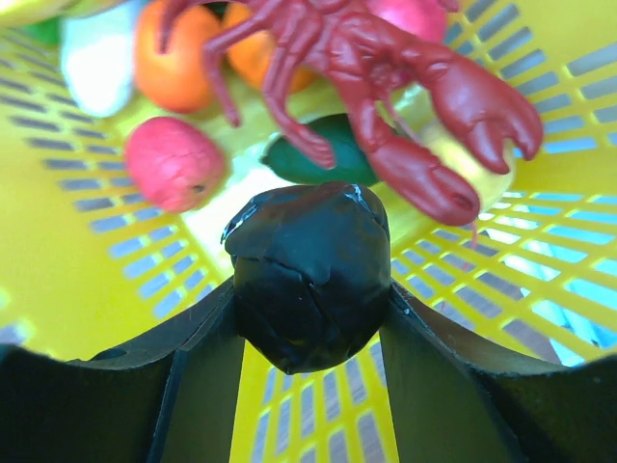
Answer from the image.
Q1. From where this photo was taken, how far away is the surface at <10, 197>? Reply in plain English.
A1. The camera is 175 millimeters from the surface at <10, 197>.

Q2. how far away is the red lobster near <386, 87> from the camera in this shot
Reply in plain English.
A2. 232 millimeters or so.

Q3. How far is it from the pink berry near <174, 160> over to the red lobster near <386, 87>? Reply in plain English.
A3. About 150 millimeters apart.

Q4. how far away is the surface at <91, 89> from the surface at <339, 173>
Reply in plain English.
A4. It comes to 192 millimeters.

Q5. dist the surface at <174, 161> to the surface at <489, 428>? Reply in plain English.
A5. It comes to 253 millimeters.

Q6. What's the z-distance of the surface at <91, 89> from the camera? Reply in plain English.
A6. Estimated at 272 millimeters.

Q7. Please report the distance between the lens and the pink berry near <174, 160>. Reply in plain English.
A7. Its depth is about 262 millimeters.

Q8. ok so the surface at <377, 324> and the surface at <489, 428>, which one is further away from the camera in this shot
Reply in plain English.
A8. Farther: the surface at <377, 324>

